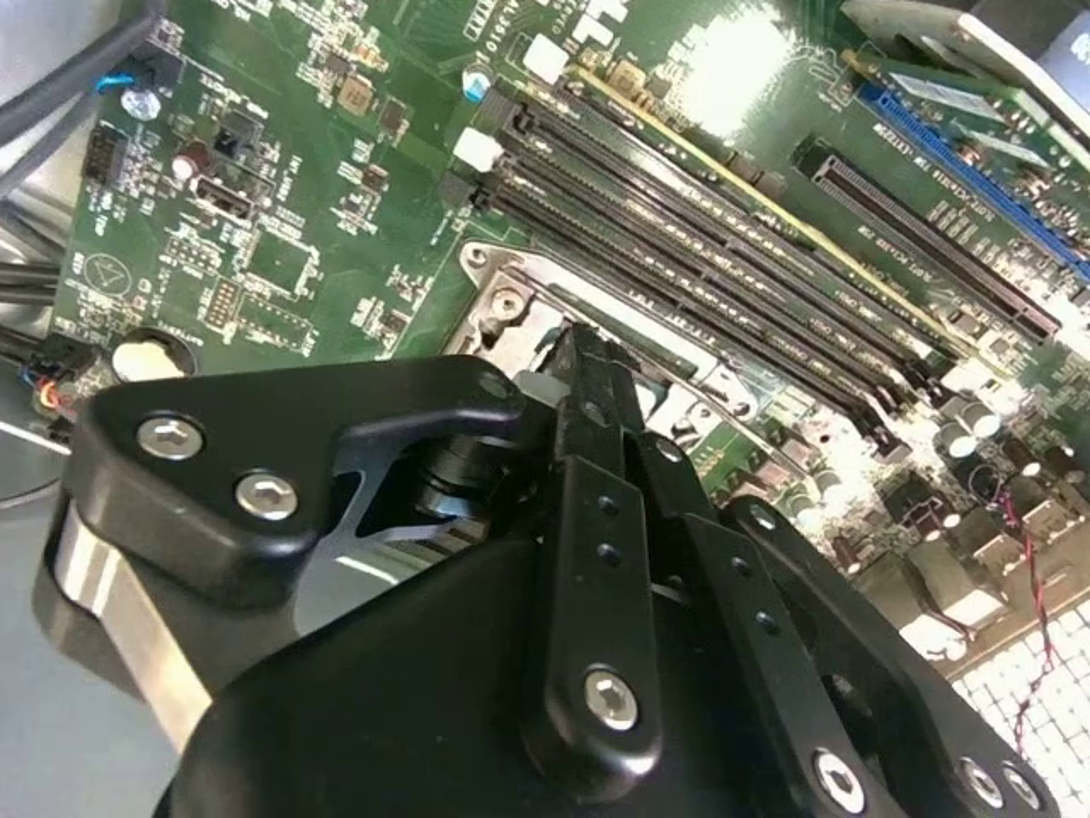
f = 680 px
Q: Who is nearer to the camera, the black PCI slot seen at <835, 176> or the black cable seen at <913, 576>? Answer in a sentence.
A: The black PCI slot sits closer.
